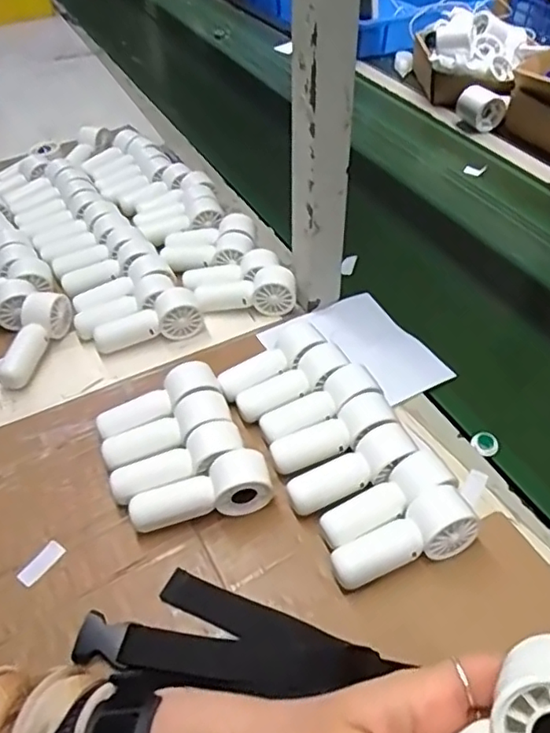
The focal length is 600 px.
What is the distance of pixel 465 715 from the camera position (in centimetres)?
24.2

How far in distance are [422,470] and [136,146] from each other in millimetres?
643

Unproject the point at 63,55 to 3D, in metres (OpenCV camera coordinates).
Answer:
(-0.453, -0.667, 1.262)

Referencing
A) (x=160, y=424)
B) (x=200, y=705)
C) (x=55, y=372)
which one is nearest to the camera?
(x=200, y=705)

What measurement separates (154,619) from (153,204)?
1.728 ft

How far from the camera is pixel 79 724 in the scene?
297 millimetres

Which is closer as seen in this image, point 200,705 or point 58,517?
point 200,705

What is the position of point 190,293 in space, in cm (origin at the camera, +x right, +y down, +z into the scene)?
(-9.1, -7.9, 64.7)

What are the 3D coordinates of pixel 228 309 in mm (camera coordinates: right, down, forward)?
(-51, -63, 655)

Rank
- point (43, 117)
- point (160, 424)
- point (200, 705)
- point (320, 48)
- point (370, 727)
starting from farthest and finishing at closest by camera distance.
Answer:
point (43, 117) > point (160, 424) > point (320, 48) > point (200, 705) > point (370, 727)

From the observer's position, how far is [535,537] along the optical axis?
0.48m

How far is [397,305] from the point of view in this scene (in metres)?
0.71

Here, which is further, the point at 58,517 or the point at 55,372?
the point at 55,372

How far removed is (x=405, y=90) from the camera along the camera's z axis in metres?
1.05

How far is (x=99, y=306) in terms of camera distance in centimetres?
64.5

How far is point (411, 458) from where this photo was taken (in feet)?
1.55

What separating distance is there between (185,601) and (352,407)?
0.659ft

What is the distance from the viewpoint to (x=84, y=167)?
2.790 feet

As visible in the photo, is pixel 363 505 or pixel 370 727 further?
pixel 363 505

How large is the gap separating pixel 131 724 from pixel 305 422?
0.908ft

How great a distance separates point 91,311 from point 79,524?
0.782ft

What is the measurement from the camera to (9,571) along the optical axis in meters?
0.47

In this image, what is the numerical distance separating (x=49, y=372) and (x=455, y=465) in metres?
0.40
